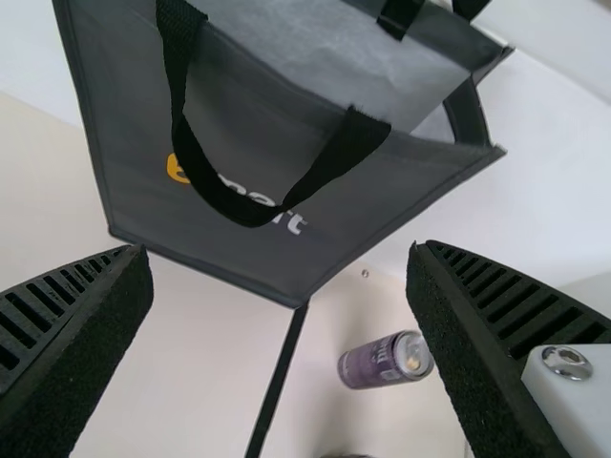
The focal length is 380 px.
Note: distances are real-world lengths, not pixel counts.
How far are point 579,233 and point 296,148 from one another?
1.306ft

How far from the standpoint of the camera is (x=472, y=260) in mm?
99

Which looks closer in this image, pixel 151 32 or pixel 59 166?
pixel 151 32

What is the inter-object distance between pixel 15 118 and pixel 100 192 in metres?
0.254

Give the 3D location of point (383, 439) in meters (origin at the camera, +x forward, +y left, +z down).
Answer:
(0.527, -0.109, 0.299)

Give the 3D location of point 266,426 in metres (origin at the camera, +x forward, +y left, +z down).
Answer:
(0.482, 0.051, 0.256)

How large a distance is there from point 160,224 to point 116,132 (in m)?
0.157

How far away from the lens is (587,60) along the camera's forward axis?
0.303m

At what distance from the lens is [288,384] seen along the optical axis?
1.690 ft

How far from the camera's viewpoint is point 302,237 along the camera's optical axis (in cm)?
41.1

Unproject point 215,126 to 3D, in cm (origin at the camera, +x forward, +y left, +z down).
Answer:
(27.8, 6.7, -7.6)

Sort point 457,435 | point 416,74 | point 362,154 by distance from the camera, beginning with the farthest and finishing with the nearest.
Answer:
1. point 457,435
2. point 416,74
3. point 362,154

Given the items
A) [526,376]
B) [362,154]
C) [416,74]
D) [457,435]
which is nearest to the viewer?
[526,376]

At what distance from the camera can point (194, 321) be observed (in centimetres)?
50.8

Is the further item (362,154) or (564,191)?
(564,191)

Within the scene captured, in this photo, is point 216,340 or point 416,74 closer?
point 416,74

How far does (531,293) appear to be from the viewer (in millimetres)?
83

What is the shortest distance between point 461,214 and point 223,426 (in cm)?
40.6

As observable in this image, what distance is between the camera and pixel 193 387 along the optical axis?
0.472m

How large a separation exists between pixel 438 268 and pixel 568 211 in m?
0.433

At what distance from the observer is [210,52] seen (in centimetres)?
21.1

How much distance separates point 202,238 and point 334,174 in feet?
0.900

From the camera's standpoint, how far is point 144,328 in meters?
0.482
